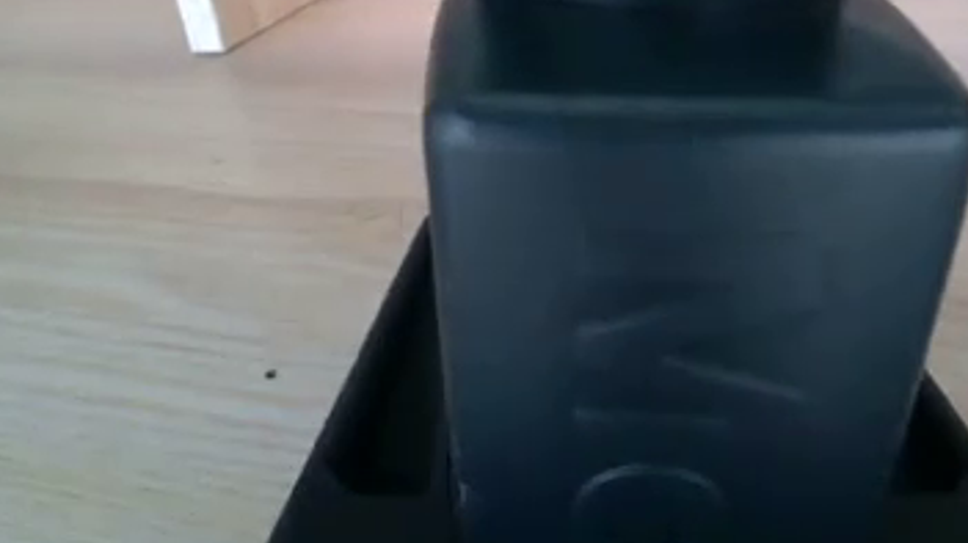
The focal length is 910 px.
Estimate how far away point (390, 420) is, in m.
0.090
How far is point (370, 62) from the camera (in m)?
0.369
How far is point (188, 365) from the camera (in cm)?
20.3
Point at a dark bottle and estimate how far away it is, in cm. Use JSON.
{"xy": [701, 136], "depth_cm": 5.5}
